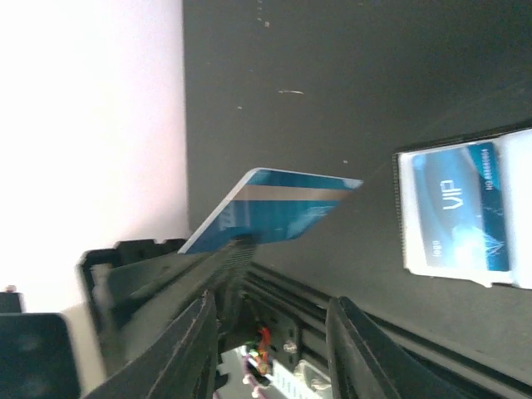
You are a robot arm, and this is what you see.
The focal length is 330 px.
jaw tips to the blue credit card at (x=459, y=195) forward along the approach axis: 13.5 centimeters
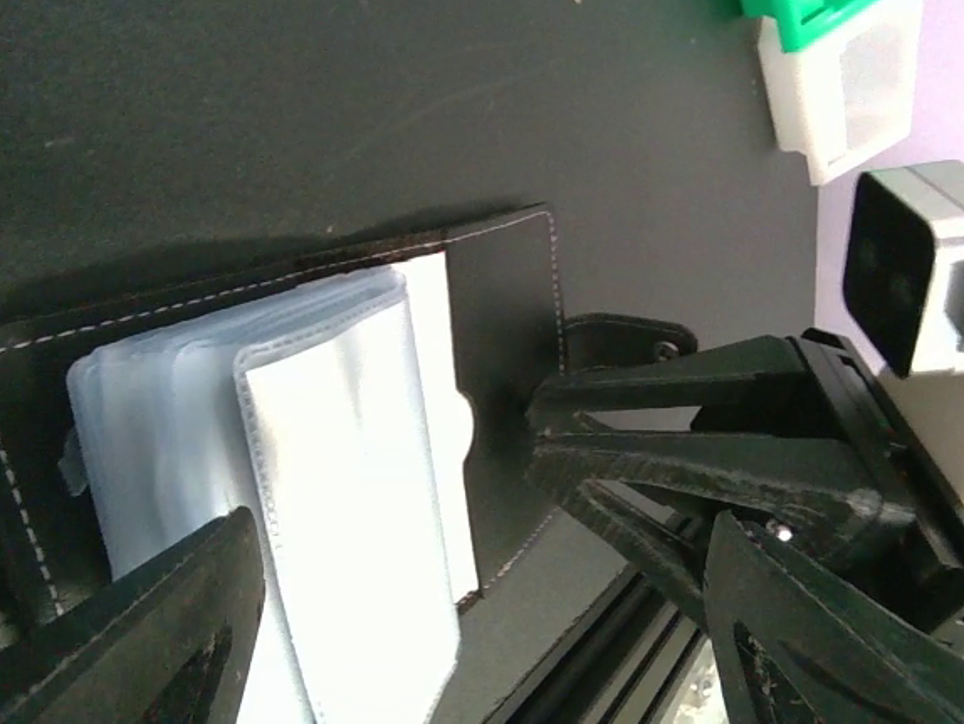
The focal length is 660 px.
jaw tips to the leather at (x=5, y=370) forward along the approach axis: 0.7 centimeters
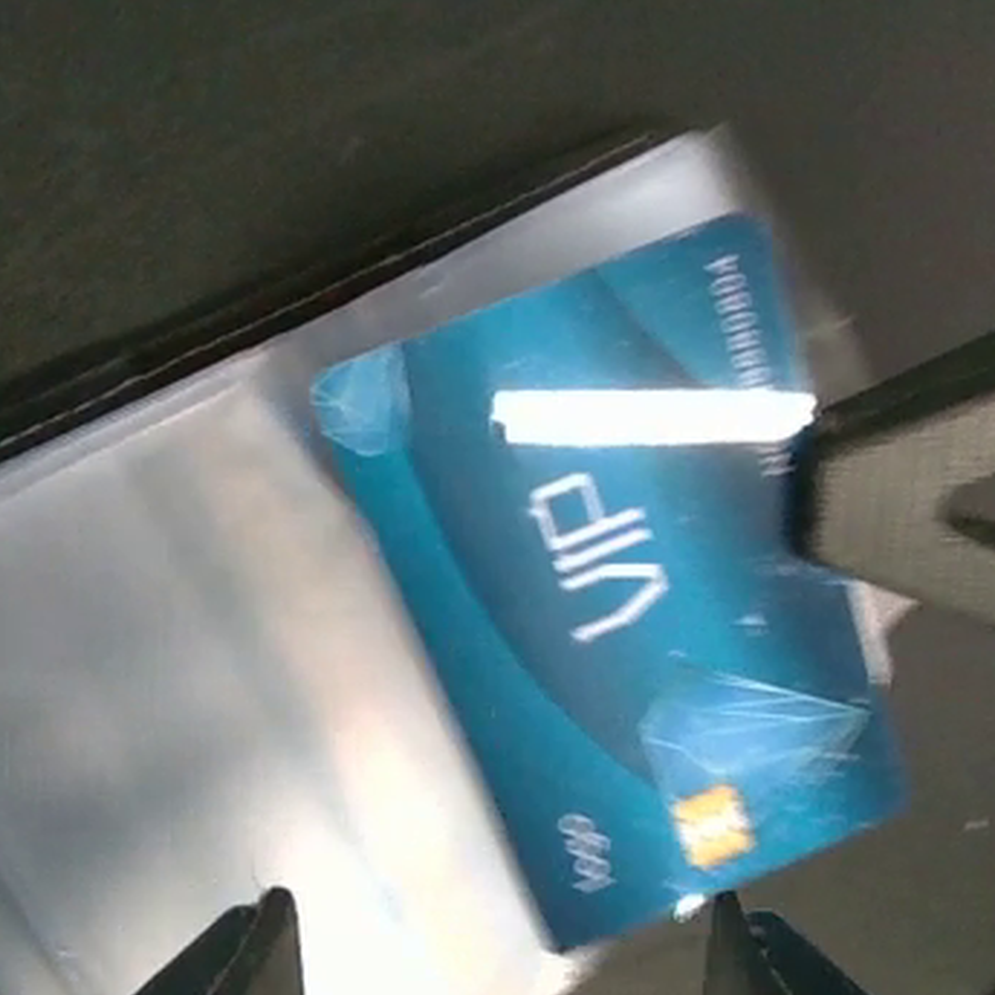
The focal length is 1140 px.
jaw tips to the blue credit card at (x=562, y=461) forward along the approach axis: 4.9 centimeters
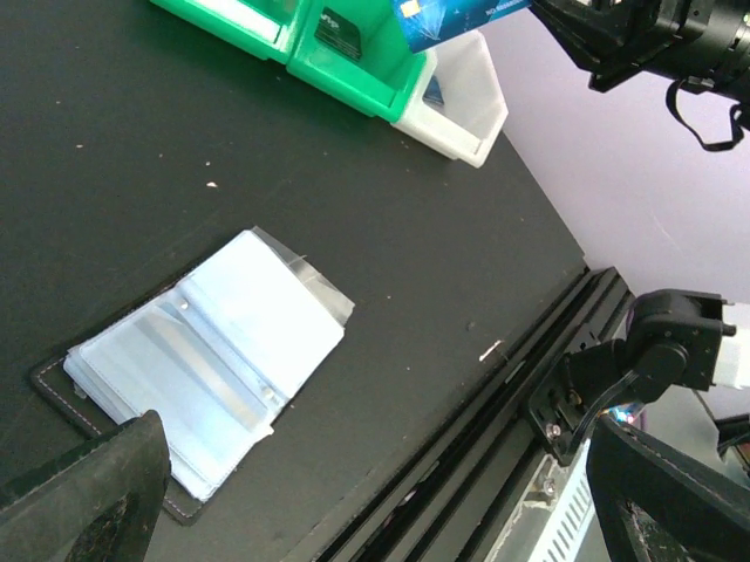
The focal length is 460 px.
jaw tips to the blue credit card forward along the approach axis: 25.7 centimeters
